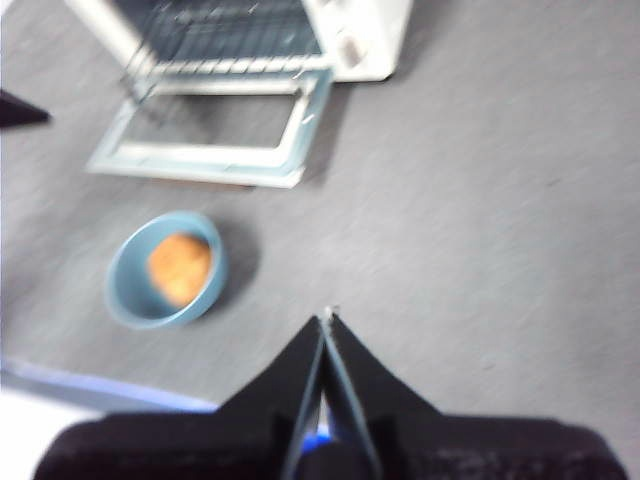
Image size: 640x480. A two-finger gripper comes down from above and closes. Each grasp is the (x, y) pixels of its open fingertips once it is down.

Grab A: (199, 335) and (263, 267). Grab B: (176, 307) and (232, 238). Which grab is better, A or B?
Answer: B

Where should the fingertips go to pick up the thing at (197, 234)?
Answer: [[164, 296], [216, 225]]

